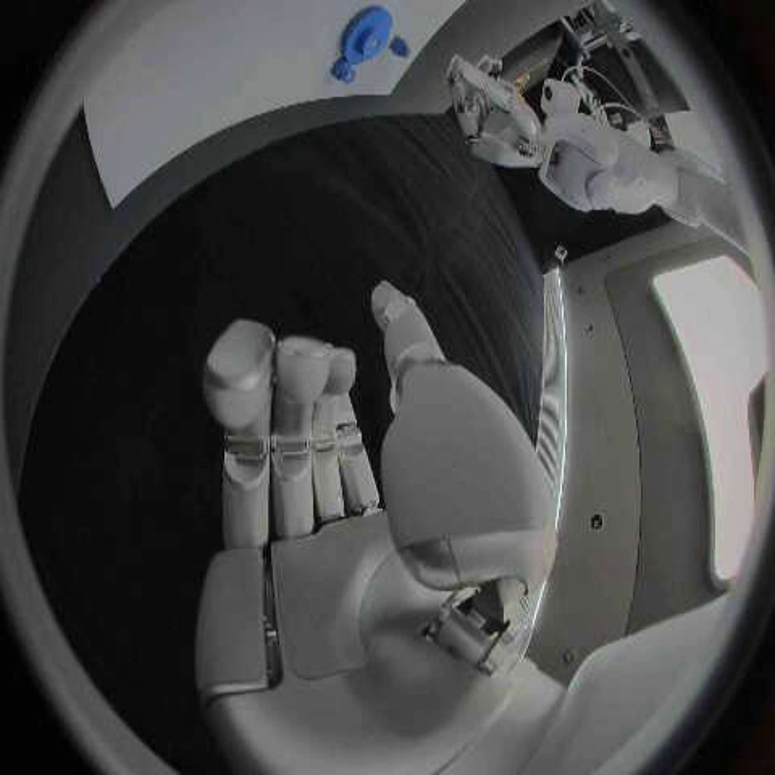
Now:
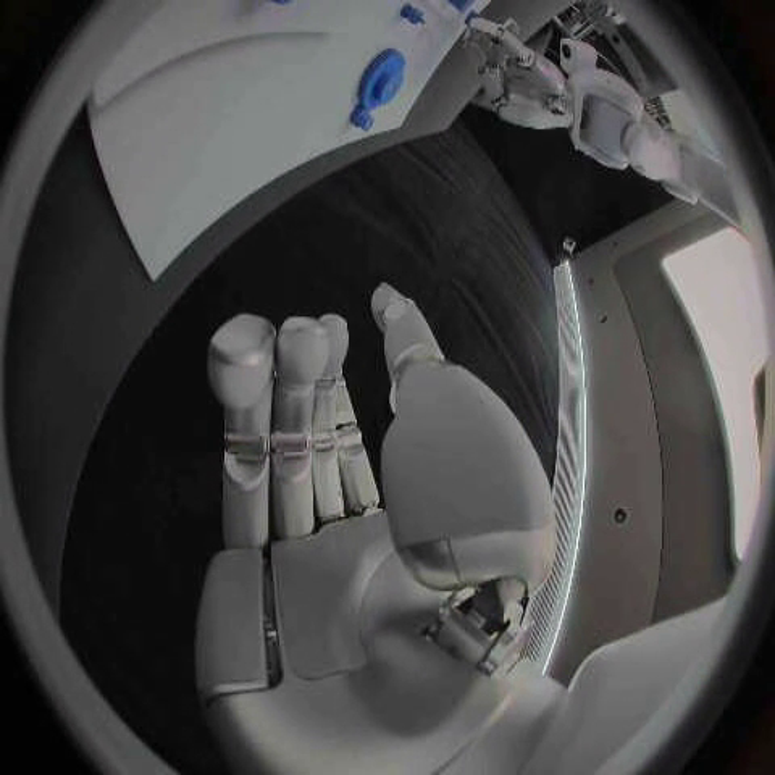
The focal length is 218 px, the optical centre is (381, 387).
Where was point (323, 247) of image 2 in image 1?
[307, 220]
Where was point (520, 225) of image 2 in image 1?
[513, 227]
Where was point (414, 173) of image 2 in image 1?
[408, 160]
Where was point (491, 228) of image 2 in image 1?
[483, 225]
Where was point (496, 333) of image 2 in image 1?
[481, 328]
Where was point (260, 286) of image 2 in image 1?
[238, 253]
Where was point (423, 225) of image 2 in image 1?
[413, 211]
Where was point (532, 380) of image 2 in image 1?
[515, 380]
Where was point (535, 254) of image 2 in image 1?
[526, 257]
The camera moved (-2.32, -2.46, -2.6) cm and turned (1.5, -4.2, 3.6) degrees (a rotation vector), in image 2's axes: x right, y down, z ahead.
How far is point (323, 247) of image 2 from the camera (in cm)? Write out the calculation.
Match in image 1: (307, 220)
Lens distortion: too large to triangulate
Depth ≈ 60.6 cm
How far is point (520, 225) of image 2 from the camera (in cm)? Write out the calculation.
Match in image 1: (513, 227)
Lens distortion: too large to triangulate
Depth ≈ 164.7 cm
